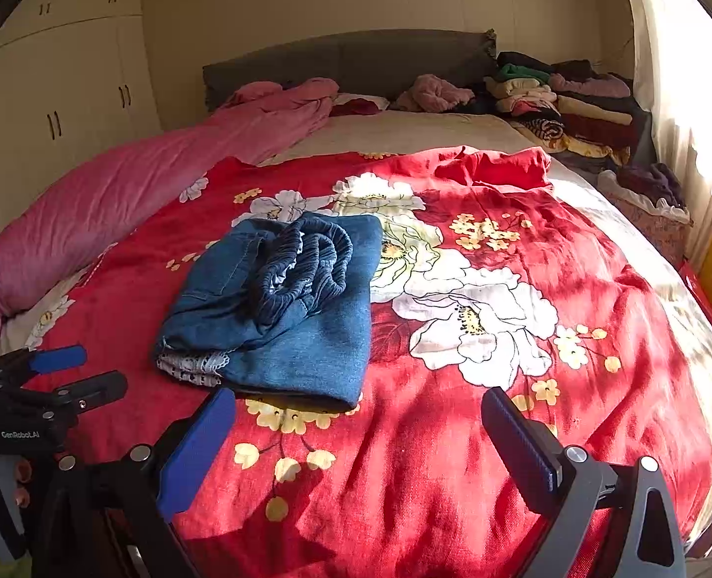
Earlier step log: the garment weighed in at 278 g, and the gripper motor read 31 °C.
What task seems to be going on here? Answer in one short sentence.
Clothes seem to be getting folded on a bed.
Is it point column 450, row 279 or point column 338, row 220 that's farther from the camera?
point column 338, row 220
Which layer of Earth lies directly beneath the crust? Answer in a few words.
The mantle
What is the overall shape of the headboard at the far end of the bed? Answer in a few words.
Wide, roughly rectangular, gently curved top
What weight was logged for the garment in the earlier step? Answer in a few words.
278 g
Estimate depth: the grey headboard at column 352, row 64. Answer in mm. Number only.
1634
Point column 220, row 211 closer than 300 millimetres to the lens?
Nope.
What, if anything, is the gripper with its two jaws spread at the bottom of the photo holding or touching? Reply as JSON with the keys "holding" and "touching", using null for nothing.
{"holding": null, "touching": null}
